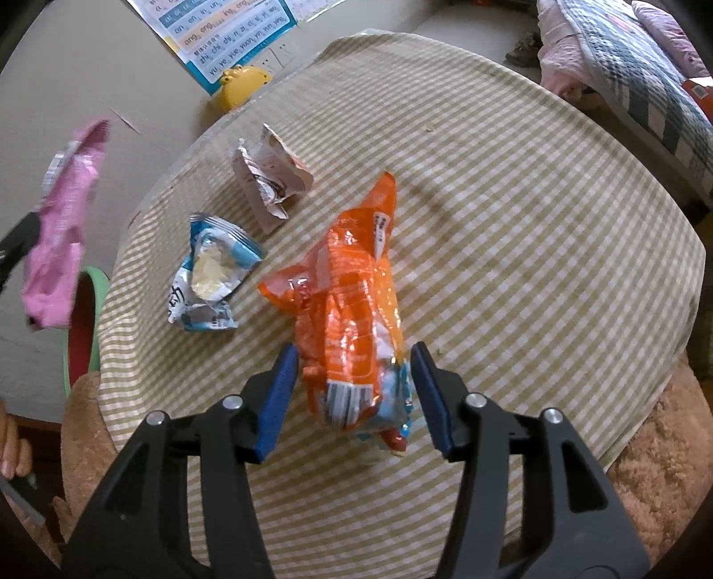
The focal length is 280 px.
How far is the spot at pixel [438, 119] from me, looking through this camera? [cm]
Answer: 19.3
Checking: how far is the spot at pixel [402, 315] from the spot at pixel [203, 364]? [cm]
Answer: 15.6
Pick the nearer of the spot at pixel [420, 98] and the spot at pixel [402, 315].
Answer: spot at pixel [402, 315]
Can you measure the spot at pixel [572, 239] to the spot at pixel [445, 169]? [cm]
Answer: 10.1
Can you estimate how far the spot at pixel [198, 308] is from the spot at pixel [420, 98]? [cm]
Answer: 25.4
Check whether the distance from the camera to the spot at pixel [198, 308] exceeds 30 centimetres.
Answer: No.
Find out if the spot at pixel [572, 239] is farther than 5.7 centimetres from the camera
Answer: Yes.
